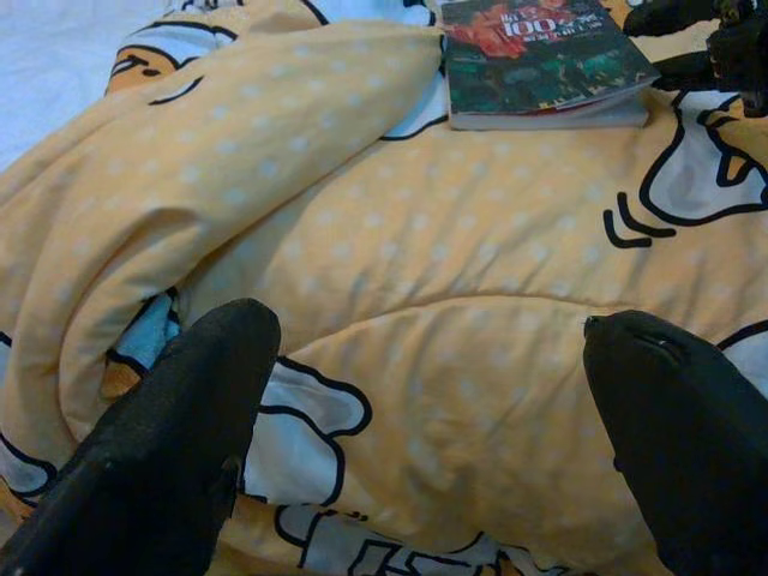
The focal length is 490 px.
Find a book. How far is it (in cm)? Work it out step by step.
Position in the image: (532, 65)
Edges: (447, 64), (652, 64)
Span in the image = 652 − 447 = 205 px
Real span ≈ 15.2 cm
Distance = focal length × real span ÷ span in the image = 490 × 15.2 ÷ 205 = 36.3 cm
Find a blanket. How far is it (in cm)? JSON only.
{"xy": [270, 156], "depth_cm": 29.6}
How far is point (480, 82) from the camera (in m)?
0.383
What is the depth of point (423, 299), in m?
0.291
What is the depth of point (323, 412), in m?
0.321
